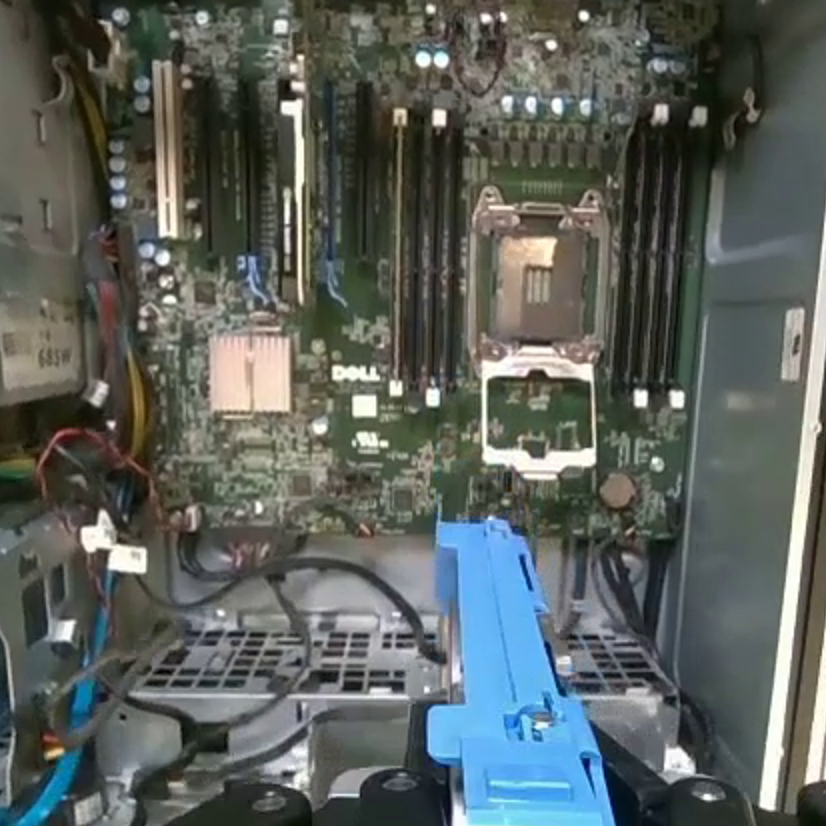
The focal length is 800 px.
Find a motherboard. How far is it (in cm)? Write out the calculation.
Location: (403, 263)
Endpoints: (137, 268), (699, 268)
Apparent span = 699 - 137 = 562 px
Real span ≈ 30.9 cm
Distance = focal length · real span / apparent span = 800 · 30.9 / 562 = 44.0 cm
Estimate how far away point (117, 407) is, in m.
0.39
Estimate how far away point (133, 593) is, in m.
0.45
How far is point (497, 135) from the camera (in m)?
0.42
